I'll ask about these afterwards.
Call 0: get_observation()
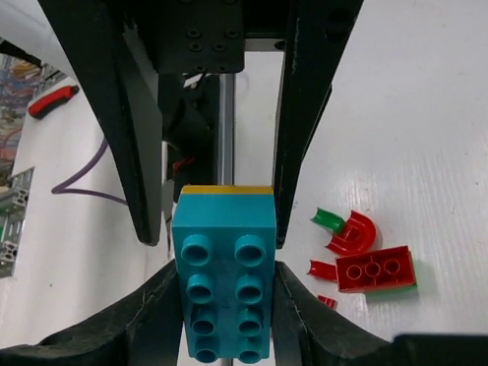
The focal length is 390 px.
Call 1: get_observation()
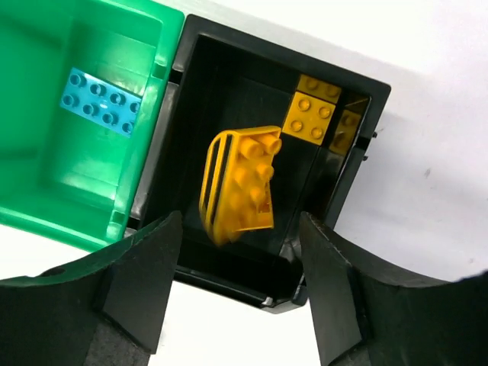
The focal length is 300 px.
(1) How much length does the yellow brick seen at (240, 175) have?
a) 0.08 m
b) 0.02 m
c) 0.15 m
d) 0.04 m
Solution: a)
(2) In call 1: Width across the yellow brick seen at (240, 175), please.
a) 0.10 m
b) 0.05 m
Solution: b)
